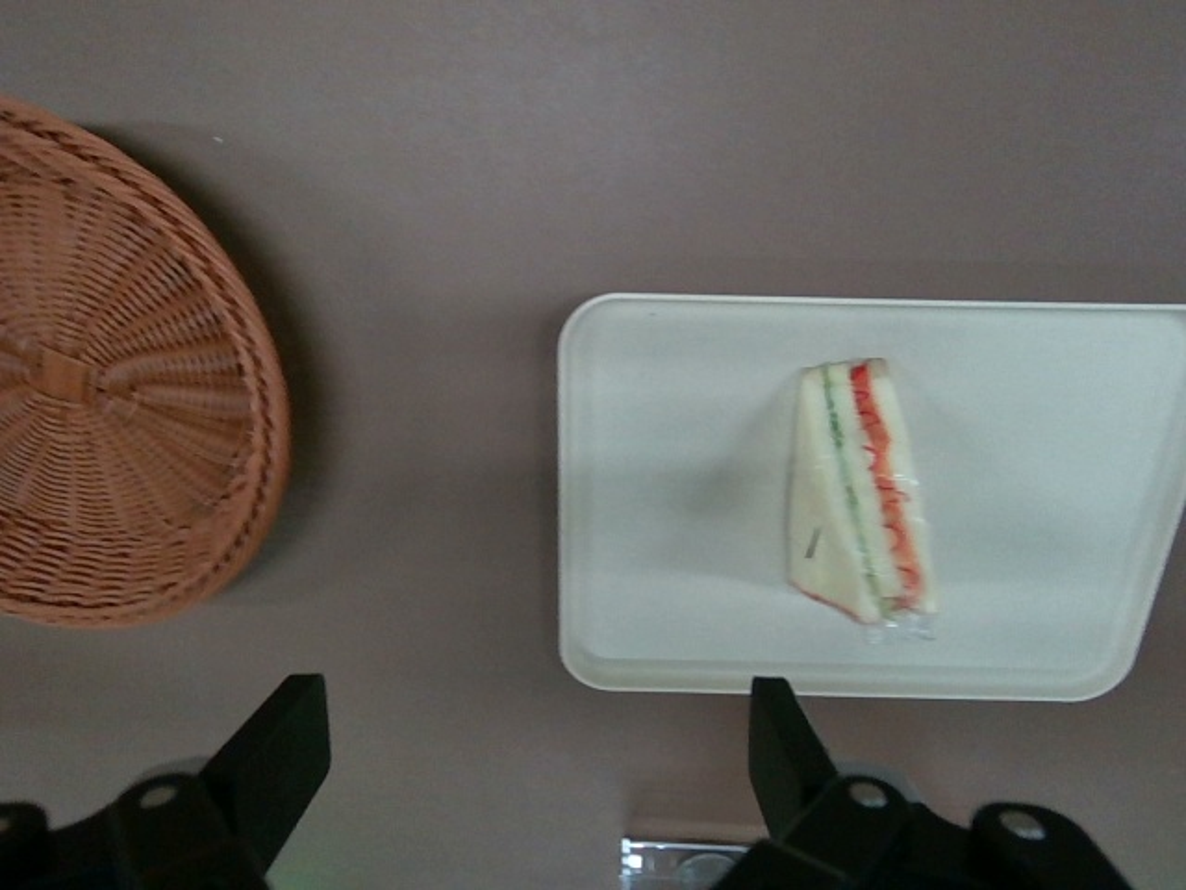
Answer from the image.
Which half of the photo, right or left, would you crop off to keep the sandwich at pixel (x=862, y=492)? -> left
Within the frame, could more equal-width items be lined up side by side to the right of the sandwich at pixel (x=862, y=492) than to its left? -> no
